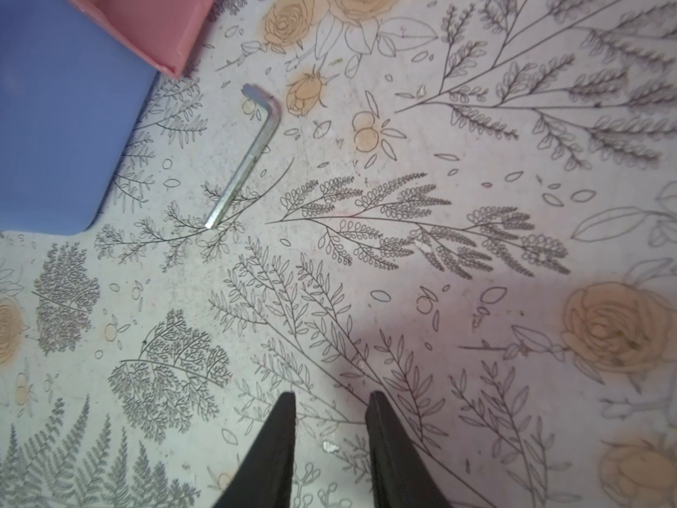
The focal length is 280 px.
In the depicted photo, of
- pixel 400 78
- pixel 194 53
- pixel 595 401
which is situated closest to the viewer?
pixel 595 401

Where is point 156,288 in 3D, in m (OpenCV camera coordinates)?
(-0.095, 0.017, 0.146)

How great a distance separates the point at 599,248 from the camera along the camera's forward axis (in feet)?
0.311

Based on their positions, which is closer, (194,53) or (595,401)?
(595,401)

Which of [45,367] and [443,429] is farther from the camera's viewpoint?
[45,367]

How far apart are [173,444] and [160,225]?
10.1 cm

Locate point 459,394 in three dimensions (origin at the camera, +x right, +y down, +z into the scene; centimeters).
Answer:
(4.3, 4.6, 10.3)

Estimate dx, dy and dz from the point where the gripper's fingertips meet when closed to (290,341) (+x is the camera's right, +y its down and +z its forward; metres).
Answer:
(-0.017, -0.013, 0.027)

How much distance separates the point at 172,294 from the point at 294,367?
7.4 centimetres

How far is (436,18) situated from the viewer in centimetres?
11.7

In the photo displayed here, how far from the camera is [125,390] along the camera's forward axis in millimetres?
146

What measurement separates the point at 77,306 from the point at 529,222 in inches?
9.07

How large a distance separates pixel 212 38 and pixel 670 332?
0.730 feet

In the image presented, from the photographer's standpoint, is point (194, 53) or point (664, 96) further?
point (194, 53)

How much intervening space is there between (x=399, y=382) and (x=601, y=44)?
0.132 m

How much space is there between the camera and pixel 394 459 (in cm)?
6.7

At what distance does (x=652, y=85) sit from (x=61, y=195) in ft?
0.816

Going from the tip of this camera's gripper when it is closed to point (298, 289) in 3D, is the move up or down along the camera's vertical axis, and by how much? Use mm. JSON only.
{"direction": "up", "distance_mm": 34}

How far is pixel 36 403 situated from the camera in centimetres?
16.5

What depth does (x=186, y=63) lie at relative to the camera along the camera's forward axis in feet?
0.507

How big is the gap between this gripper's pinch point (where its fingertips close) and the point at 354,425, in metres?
0.023

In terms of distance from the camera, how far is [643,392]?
0.291ft

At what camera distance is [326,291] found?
0.393ft

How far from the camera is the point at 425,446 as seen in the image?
104 mm

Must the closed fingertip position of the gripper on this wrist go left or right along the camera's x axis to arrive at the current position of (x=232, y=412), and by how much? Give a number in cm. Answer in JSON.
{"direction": "left", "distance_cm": 4.4}

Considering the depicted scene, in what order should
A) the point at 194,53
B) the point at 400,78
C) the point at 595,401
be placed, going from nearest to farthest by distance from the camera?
the point at 595,401
the point at 400,78
the point at 194,53

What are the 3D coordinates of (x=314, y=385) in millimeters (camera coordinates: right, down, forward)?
(-10, 50, 118)
